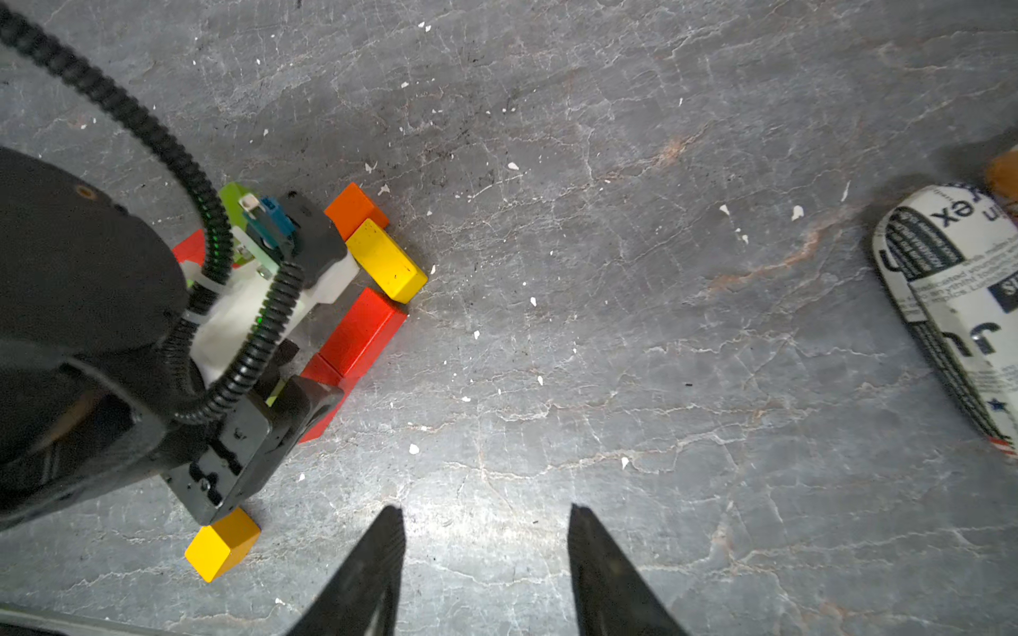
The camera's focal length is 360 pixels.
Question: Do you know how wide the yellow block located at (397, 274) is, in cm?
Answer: 2.9 cm

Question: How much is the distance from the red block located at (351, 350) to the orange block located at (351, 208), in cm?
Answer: 10.2 cm

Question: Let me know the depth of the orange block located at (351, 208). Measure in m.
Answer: 0.276 m

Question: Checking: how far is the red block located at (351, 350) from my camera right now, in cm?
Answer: 26.4 cm

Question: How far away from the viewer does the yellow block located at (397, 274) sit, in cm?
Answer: 26.6 cm

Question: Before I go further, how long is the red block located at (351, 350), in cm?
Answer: 6.2 cm

